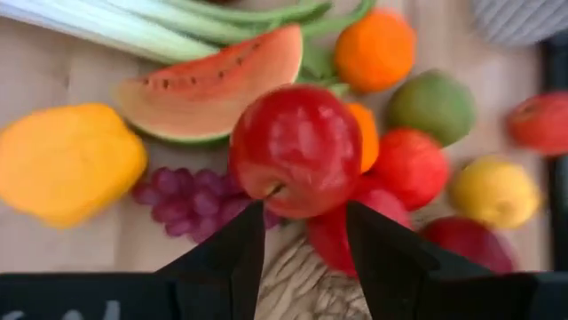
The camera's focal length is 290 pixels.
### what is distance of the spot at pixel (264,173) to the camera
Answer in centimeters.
Around 15.7 cm.

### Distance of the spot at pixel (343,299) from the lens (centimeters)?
Approximately 27.1 cm.

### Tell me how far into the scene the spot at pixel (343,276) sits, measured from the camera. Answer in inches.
It's 10.8 in away.

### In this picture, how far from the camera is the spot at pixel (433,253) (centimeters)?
It's about 6.6 cm away.

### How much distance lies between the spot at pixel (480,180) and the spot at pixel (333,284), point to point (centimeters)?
Around 18.9 cm, point to point.

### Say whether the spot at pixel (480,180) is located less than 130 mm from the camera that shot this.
nope

